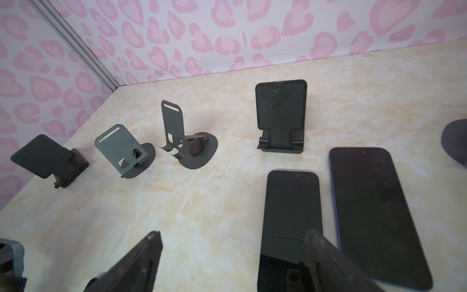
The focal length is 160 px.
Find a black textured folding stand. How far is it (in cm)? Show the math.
Pixel: (281, 97)
Edges: (281, 81), (281, 152)
Span in pixels = 152 - 81 = 71 px
Real span: about 10.3 cm
Distance = focal length * real span / span in pixels = 160 * 10.3 / 71 = 23.2 cm
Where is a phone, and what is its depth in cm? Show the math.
Pixel: (377, 232)
Edges: (337, 233), (409, 209)
Span in pixels = sqrt((409 - 337)^2 + (233 - 209)^2) = 76 px
Real span: about 8.0 cm
Distance = focal length * real span / span in pixels = 160 * 8.0 / 76 = 16.8 cm
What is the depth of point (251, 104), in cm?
36.7
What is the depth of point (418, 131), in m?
0.232
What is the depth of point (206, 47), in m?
0.482
